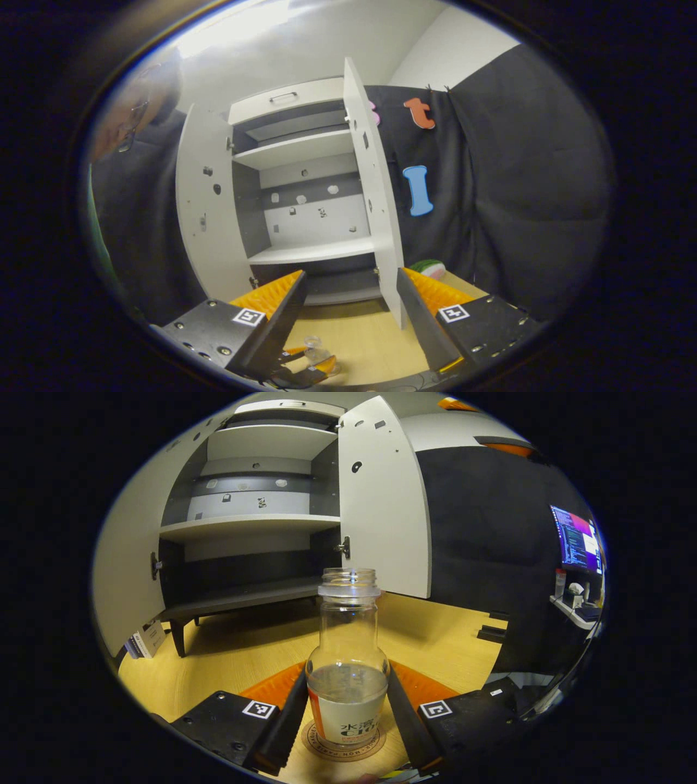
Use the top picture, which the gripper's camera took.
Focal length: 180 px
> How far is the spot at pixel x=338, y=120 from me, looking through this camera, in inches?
About 29.8 in from the camera.
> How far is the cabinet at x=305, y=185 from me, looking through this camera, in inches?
About 32.5 in from the camera.
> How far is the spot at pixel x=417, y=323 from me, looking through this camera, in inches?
About 3.2 in from the camera.
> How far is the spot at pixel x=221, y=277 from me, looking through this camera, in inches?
About 13.9 in from the camera.
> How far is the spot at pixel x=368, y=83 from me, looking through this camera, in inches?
About 78.8 in from the camera.
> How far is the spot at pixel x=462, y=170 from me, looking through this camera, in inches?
About 36.6 in from the camera.
